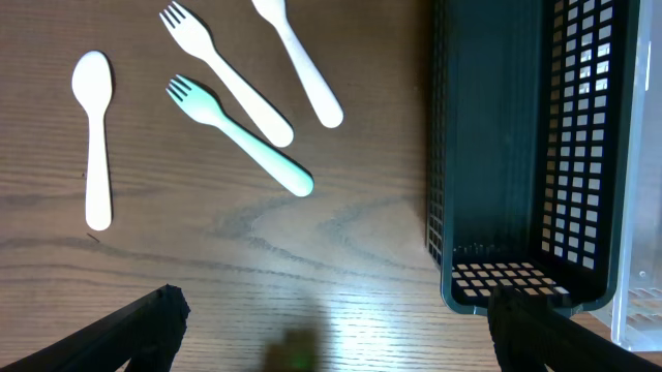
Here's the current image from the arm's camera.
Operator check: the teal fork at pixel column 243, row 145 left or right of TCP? left
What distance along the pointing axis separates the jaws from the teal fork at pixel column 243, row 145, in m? 0.220m
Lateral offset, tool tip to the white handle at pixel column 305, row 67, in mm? 25mm to the left
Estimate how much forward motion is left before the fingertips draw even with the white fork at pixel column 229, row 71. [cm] 24.2cm
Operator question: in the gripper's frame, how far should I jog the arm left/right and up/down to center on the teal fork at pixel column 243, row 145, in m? 0.082m to the left; 0.029m down
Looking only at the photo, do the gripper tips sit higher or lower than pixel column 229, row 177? lower
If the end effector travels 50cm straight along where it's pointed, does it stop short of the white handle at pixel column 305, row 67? no
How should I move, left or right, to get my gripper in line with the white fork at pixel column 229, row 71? left
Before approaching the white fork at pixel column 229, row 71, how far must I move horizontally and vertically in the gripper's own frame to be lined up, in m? 0.093m to the left; 0.033m up
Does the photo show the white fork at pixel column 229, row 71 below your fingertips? no
